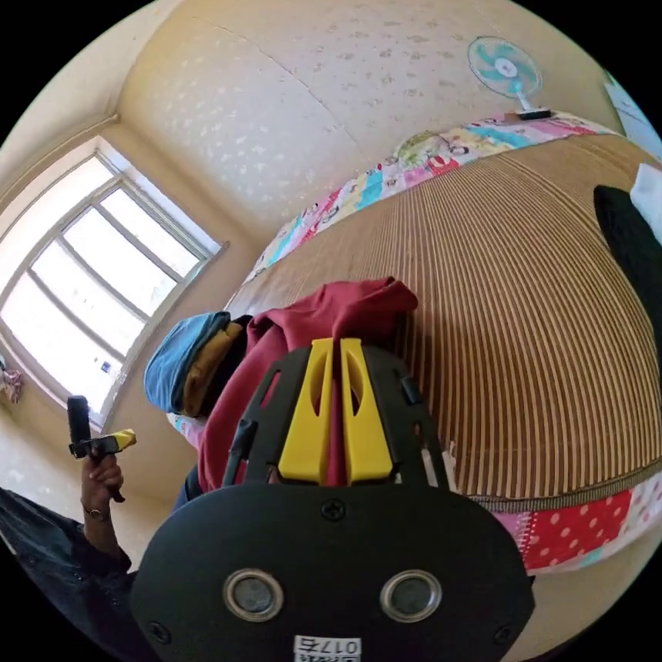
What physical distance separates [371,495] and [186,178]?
3.17m

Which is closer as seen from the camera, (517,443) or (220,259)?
(517,443)

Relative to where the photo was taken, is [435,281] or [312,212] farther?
[312,212]

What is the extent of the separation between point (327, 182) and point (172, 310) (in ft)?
6.48

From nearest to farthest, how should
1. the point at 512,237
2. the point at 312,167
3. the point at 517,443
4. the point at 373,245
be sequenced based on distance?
the point at 517,443 → the point at 512,237 → the point at 373,245 → the point at 312,167

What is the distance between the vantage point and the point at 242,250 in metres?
2.42

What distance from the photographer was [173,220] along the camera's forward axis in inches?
78.71

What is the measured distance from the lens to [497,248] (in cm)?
33.7

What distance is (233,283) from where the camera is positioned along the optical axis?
7.628ft

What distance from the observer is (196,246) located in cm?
223.1

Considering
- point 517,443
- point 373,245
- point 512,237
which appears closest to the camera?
point 517,443

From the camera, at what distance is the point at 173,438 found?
158.3 cm

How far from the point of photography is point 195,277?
81.00 inches

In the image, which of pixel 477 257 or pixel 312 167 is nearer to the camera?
pixel 477 257

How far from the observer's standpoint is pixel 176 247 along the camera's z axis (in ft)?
7.09

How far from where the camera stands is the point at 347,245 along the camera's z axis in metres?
0.81

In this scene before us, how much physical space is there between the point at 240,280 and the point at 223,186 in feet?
3.77

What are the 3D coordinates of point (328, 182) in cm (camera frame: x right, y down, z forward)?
(-2.5, -141.9, 180.7)

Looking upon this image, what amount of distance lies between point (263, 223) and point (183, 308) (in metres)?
1.33

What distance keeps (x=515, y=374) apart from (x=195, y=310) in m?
2.46

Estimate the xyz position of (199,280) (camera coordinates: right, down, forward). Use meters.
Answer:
(-1.420, -0.568, 2.084)

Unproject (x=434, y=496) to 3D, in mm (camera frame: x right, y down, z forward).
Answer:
(28, 44, 44)

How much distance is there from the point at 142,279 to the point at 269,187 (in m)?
1.72
